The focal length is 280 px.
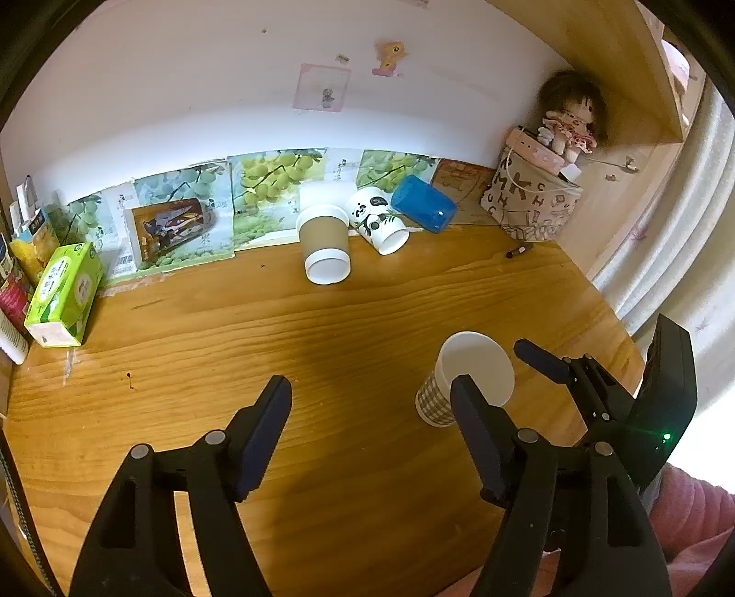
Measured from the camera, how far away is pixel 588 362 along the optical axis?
0.584ft

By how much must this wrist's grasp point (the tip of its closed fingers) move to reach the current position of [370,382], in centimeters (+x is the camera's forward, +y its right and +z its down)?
(14.5, 0.3, 4.0)

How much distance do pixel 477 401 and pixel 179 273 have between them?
364 mm

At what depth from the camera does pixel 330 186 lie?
402mm

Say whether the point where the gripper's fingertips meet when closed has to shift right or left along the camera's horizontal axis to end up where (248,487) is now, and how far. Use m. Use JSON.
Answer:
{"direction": "left", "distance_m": 0.036}

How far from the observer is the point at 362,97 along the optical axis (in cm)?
33.0

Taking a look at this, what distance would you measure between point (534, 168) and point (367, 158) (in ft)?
1.04

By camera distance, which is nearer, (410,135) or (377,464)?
(377,464)

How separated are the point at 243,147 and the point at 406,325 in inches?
13.02

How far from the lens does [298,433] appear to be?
228 millimetres

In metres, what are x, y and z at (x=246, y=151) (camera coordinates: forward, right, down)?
(0.331, -0.172, -0.222)

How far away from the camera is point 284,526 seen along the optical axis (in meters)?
0.17

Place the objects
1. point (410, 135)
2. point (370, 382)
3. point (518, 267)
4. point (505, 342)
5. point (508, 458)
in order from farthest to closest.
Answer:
point (518, 267) > point (410, 135) > point (505, 342) > point (370, 382) > point (508, 458)

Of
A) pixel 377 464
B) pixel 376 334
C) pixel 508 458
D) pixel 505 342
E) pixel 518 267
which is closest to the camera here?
pixel 508 458

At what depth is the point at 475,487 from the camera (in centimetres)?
22.1

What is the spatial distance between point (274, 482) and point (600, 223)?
746 millimetres

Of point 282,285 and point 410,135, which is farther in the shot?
point 410,135

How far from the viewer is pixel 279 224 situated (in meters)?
0.40

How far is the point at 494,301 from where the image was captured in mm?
393

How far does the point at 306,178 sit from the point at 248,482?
0.43m

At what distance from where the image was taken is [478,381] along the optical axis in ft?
0.68

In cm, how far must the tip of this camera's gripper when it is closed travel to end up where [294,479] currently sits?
14.5

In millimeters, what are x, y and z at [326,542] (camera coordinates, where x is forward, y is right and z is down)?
(171, -34, 192)

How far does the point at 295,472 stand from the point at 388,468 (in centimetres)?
8.2

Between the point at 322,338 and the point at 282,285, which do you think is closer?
the point at 322,338

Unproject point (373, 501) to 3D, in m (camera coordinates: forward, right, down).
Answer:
(0.202, 0.005, 0.166)

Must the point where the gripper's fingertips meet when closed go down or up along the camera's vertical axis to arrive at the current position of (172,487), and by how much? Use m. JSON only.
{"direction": "down", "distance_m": 0.024}
